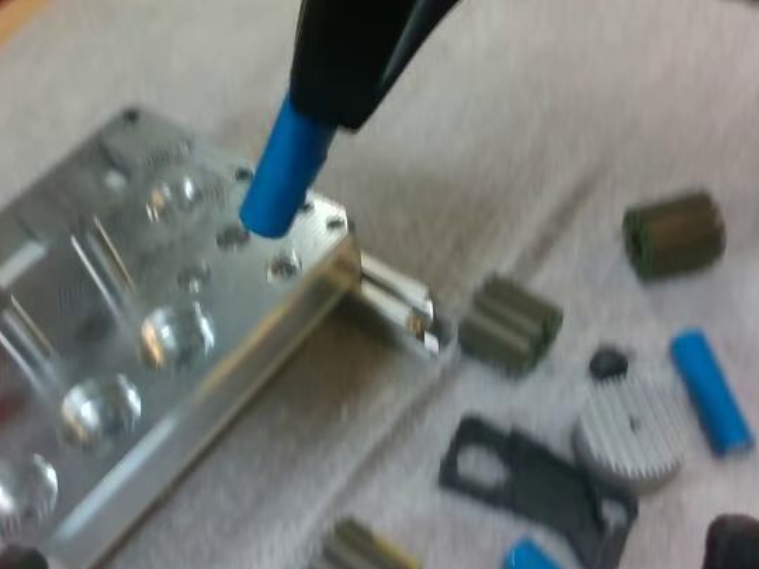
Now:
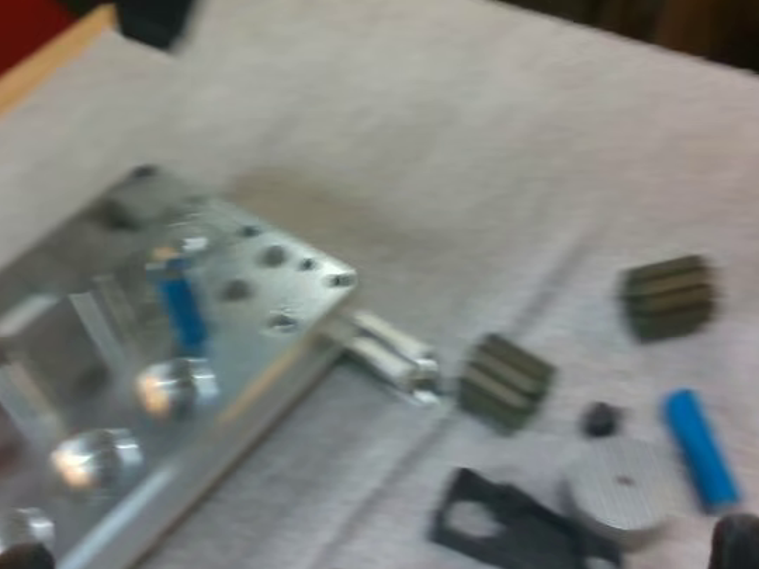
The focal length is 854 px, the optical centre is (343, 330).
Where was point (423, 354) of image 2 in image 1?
[427, 299]
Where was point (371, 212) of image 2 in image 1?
[369, 154]
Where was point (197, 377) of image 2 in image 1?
[198, 324]
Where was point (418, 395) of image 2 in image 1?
[424, 341]
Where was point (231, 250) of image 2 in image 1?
[225, 194]
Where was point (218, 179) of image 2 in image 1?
[209, 121]
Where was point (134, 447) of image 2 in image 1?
[139, 395]
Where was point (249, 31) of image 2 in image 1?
out of view
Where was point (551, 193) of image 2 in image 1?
[553, 131]
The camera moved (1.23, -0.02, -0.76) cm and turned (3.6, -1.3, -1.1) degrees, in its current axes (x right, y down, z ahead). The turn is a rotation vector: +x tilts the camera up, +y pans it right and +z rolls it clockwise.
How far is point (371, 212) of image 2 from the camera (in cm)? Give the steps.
Same point in image 1: (369, 154)
Lens distortion: small
Corrected for the turn = (369, 154) rotated by (-3.6, 1.3, 1.1) degrees = (391, 210)
Shift in x = 391 - 371 = 20 px
Pixels from centre = 391 - 343 = 48 px
Depth = (focal length * move right - pixels from centre * move ahead) / shift = (854 * 1.23 - 48 * (-0.76)) / 20 = (1050.42 - (-36.48)) / 20 = 1086.9 / 20 = 54.3 cm
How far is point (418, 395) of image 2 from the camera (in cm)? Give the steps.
Same point in image 1: (424, 341)
Lens distortion: small
Corrected for the turn = (424, 341) rotated by (-3.6, 1.3, 1.1) degrees = (443, 397)
Shift in x = 443 - 418 = 25 px
Pixels from centre = 443 - 343 = 100 px
Depth = (focal length * move right - pixels from centre * move ahead) / shift = (854 * 1.23 - 100 * (-0.76)) / 25 = (1050.42 - (-76)) / 25 = 1126.42 / 25 = 45.1 cm
